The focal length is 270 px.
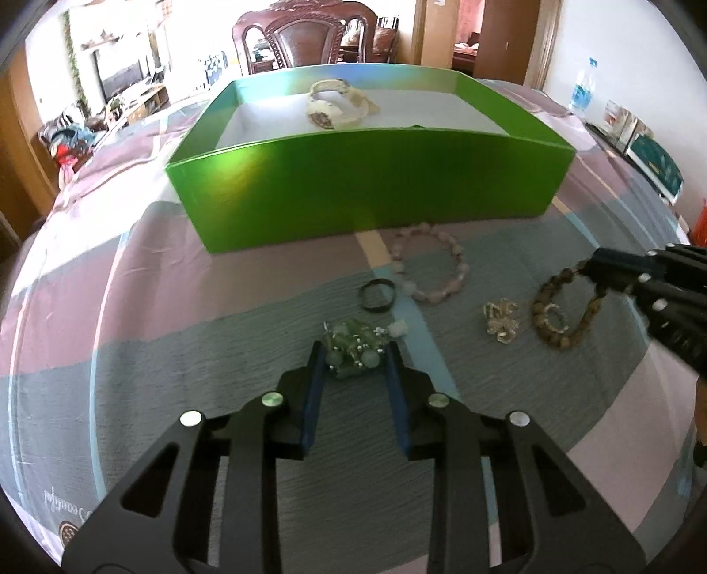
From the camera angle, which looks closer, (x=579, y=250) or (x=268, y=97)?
(x=579, y=250)

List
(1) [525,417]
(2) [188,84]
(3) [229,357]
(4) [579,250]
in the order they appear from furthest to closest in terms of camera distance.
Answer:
(2) [188,84] > (4) [579,250] > (3) [229,357] > (1) [525,417]

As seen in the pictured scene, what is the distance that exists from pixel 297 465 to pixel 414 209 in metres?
0.159

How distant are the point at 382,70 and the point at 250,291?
0.919ft

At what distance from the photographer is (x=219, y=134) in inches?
7.38

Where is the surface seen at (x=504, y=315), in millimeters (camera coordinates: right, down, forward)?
(78, 18, 126)

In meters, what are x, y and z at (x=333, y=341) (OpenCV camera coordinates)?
(-0.010, 0.029, 0.127)

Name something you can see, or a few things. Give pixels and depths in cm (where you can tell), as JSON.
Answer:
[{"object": "white bracelet", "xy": [335, 103]}, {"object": "gold-coloured brooch", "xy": [499, 318], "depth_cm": 12.8}, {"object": "carved chair", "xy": [305, 35]}, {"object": "black ring", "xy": [364, 293]}, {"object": "pink bead bracelet", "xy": [462, 274]}, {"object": "green box", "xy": [376, 186], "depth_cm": 14.7}]

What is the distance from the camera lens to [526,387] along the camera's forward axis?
11.9 centimetres

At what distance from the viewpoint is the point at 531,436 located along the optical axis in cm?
5.3

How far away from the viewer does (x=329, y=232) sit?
17.2cm

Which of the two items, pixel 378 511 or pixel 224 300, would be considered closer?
pixel 378 511

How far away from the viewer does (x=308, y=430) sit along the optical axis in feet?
0.234

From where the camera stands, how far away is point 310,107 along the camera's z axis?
231mm

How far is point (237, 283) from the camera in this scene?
154 millimetres

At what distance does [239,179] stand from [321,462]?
0.142 meters

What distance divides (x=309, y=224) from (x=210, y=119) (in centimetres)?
12.8

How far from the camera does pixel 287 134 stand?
0.257 meters
